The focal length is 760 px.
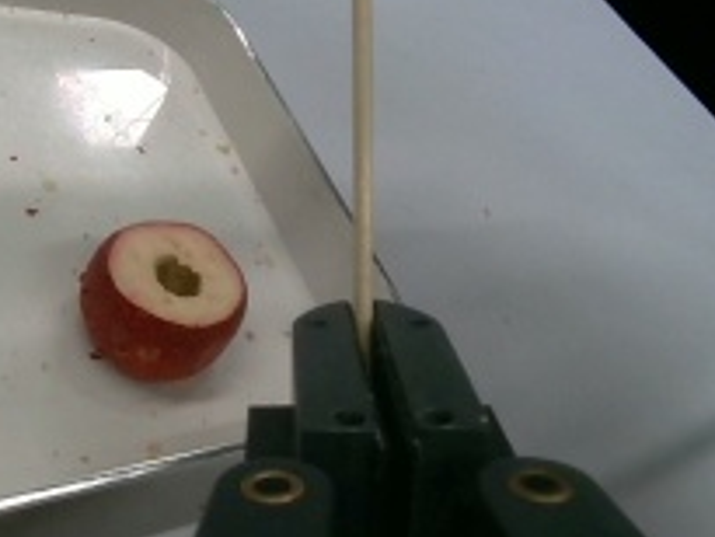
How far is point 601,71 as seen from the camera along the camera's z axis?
403 mm

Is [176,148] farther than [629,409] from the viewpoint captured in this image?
No

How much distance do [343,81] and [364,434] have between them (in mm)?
207

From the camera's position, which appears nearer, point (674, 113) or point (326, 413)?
point (326, 413)

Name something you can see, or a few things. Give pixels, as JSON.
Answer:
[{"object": "thin wooden skewer", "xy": [357, 116]}]

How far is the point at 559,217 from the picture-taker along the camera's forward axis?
0.280m

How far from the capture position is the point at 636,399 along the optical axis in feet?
0.755

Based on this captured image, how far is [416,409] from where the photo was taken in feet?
0.252

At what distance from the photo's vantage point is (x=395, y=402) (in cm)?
8.2

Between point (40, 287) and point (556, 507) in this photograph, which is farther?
point (40, 287)

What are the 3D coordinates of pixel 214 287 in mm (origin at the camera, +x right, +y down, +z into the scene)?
(-27, 4, 142)

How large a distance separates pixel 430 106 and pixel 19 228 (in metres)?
0.173

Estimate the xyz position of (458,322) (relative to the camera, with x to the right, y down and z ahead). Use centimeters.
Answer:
(2.7, 1.5, 21.1)

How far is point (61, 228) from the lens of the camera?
15.8 centimetres

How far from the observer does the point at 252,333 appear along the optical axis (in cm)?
16.7

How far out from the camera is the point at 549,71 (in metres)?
0.366

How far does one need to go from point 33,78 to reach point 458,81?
6.96 inches

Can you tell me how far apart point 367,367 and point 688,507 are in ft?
0.508
